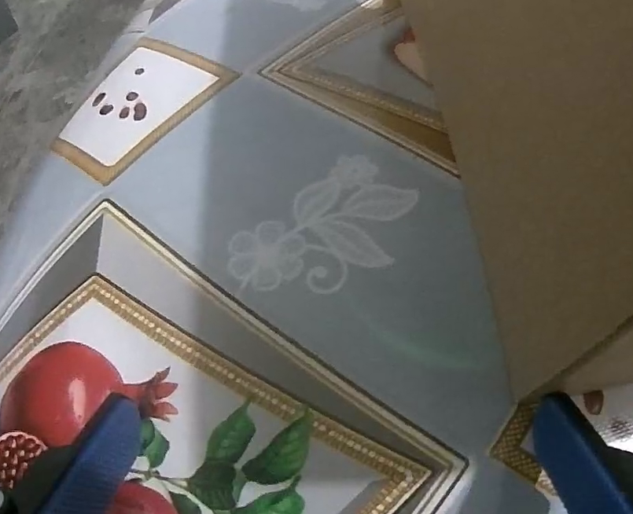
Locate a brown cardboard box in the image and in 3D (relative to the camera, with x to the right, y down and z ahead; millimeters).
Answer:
[629,71], at (41, -25, 51)

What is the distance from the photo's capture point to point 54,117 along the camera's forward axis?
813 mm

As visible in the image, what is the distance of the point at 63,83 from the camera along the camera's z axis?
86.7cm

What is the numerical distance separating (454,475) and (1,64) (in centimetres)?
127.6

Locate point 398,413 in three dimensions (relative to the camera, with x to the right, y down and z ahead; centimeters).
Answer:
(1.9, 3.6, 10.6)

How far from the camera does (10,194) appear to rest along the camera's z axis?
2.361 ft

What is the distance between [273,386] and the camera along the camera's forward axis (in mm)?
110

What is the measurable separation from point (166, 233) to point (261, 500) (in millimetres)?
76

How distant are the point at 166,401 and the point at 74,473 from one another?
0.04 metres

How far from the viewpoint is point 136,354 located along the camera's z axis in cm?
11.4

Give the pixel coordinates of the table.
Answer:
(299, 181)

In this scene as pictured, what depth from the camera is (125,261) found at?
0.421ft

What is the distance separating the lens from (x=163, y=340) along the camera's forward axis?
0.12 meters

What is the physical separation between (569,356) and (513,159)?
4.3 centimetres

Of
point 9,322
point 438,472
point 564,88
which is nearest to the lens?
point 564,88

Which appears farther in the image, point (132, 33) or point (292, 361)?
point (132, 33)

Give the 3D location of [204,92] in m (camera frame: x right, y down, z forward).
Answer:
(-0.040, -0.059, 0.162)

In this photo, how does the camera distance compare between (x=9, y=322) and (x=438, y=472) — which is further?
(x=9, y=322)

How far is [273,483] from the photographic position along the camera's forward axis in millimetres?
98
